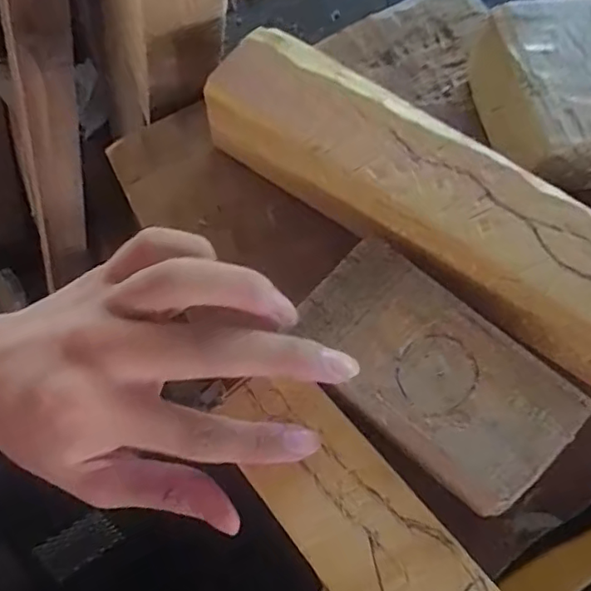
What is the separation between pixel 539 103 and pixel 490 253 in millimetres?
76

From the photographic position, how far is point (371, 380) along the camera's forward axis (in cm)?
23.4

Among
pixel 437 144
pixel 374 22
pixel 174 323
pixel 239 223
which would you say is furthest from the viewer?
pixel 374 22

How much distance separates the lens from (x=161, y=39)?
279 mm

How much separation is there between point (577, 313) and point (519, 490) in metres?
0.07

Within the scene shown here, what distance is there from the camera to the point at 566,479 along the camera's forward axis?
0.812ft

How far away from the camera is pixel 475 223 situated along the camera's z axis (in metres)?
0.24

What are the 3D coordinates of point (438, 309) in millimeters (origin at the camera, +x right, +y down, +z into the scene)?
(59, 6, 246)

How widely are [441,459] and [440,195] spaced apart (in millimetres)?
105

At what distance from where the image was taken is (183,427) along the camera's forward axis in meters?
0.21

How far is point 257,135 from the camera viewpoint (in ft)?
0.87

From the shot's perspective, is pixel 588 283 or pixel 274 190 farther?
pixel 274 190

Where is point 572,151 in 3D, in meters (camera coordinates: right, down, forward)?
(0.118, -0.060, 0.263)

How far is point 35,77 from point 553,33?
30.4 centimetres

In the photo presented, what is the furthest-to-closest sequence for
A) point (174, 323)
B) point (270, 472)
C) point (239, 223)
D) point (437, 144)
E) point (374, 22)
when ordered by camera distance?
point (374, 22)
point (239, 223)
point (437, 144)
point (270, 472)
point (174, 323)

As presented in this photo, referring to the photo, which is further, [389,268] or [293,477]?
[389,268]

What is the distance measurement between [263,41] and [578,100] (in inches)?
5.41

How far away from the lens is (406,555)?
21.8 centimetres

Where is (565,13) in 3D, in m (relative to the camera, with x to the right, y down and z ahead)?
(0.123, -0.126, 0.287)

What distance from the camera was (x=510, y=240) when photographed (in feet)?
0.79

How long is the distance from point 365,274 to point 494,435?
0.08 metres

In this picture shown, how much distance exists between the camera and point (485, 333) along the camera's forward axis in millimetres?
241

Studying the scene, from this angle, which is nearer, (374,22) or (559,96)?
(559,96)
